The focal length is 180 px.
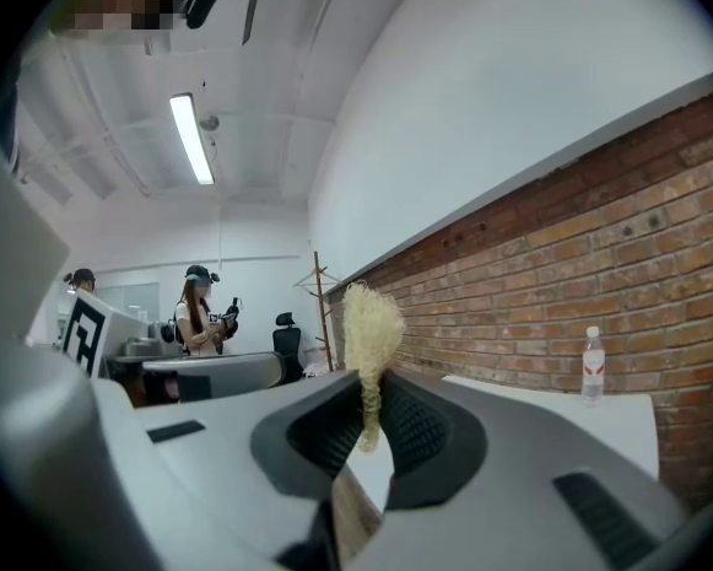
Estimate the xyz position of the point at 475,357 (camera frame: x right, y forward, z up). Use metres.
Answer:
(0.498, 0.667, -0.313)

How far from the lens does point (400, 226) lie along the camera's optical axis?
853 millimetres

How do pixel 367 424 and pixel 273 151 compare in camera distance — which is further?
pixel 273 151

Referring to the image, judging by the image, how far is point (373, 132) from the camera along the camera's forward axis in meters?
0.98

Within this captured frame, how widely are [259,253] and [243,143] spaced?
1.60m

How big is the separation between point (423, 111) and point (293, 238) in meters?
2.77

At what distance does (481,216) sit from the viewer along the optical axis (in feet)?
1.95

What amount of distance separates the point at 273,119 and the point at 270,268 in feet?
6.65

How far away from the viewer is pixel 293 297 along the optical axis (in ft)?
9.32

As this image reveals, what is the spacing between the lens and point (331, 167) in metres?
1.80

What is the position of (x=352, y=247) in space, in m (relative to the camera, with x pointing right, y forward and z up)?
(-0.030, 1.416, 0.295)

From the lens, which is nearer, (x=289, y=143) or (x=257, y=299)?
(x=289, y=143)

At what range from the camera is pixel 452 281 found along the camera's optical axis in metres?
0.77

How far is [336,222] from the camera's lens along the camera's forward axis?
1.72 metres

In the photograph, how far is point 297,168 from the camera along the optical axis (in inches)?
92.46

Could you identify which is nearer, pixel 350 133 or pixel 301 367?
pixel 350 133

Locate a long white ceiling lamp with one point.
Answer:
(194, 136)

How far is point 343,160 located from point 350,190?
40.3 cm
